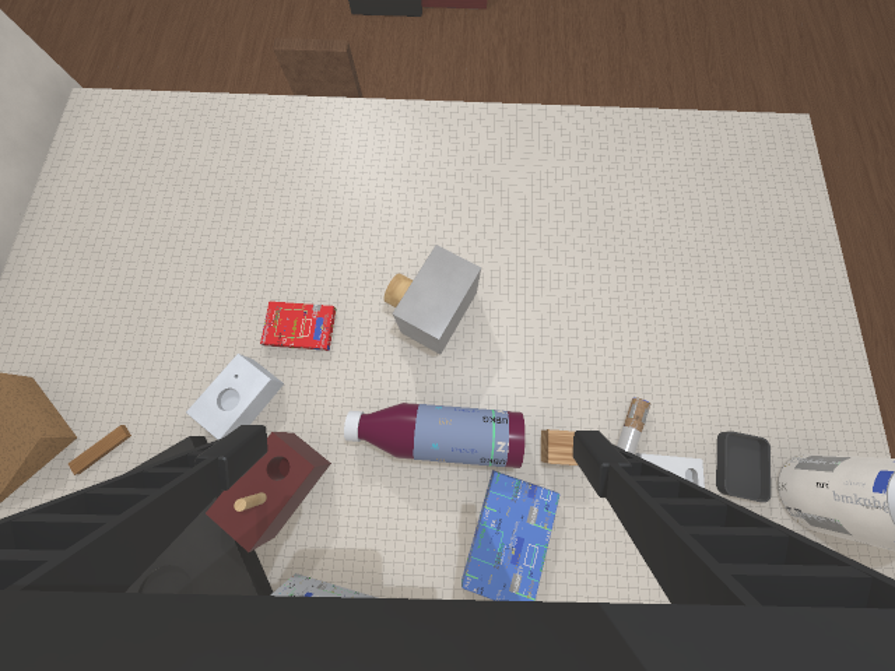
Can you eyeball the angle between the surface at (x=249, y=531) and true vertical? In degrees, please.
90°
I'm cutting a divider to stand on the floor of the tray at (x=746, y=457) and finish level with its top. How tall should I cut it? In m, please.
0.011 m
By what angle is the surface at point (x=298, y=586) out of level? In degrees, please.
90°
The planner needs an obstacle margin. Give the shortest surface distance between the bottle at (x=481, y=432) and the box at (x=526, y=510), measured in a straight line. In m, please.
0.006 m
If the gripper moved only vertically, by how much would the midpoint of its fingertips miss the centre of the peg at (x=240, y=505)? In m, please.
0.169 m
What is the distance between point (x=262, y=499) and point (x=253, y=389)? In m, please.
0.110 m
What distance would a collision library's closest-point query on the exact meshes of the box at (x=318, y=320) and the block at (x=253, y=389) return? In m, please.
0.019 m
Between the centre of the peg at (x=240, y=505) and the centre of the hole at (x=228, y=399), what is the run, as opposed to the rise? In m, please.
0.105 m
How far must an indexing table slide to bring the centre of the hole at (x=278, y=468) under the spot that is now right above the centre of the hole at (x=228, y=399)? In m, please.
0.093 m
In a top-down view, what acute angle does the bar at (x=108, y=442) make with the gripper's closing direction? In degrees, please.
41°
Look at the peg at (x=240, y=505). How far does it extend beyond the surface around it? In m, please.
0.036 m
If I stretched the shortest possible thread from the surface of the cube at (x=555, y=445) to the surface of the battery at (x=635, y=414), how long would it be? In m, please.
0.042 m
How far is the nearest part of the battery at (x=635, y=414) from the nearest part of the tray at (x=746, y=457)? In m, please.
0.079 m
